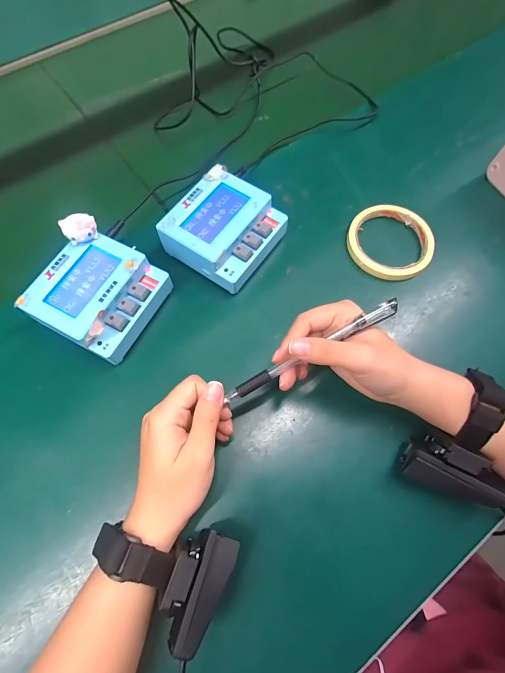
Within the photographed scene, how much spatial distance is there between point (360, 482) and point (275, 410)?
95 millimetres

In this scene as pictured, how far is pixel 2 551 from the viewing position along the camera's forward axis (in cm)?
27.5

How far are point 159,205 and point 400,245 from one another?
29.3cm

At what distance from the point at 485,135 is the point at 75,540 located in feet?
2.108

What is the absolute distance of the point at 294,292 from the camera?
361mm

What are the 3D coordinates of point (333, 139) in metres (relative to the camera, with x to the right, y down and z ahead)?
(0.105, -0.258, 0.443)

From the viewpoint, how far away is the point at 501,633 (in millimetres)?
293

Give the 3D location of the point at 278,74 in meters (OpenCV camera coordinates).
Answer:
(0.041, -0.405, 0.524)

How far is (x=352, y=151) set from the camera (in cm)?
43.5

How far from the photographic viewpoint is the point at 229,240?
33.2 cm

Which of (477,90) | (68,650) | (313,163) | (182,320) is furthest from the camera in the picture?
(477,90)

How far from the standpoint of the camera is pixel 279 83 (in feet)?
1.731

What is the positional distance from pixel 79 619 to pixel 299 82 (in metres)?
0.669

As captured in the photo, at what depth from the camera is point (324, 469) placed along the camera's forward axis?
0.983ft

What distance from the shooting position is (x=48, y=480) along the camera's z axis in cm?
29.5

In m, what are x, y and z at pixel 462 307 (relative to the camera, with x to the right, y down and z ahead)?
(0.222, -0.030, 0.357)

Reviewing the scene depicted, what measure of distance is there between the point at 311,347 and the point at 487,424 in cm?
14.6

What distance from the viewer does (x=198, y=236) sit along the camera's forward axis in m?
0.339

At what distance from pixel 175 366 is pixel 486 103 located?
0.548 metres

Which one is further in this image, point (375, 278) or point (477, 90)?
point (477, 90)

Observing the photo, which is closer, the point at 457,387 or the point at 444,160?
the point at 457,387

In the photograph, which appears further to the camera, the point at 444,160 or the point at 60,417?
the point at 444,160

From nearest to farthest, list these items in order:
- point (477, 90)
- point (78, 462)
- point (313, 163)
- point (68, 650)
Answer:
point (68, 650) < point (78, 462) < point (313, 163) < point (477, 90)
